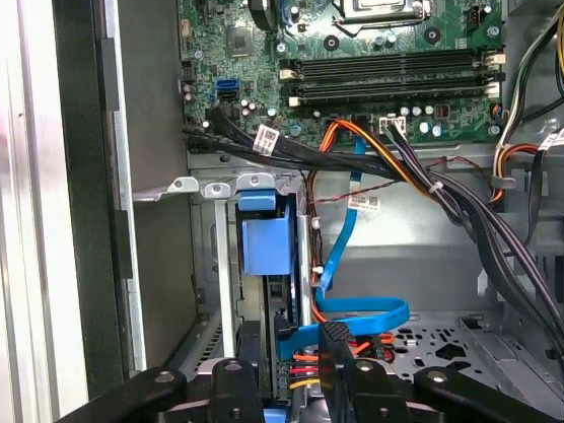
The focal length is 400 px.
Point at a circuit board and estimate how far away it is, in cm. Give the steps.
Position in the image: (223, 45)
Edge pixels: (181, 41), (502, 41)
Size in pixels = 502 - 181 = 321 px
Actual size ≈ 24.7 cm
Distance from the camera = focal length · actual size / size in pixels = 400 · 24.7 / 321 = 30.8 cm
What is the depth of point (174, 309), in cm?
29.3
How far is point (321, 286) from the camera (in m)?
0.26
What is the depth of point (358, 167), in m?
0.26
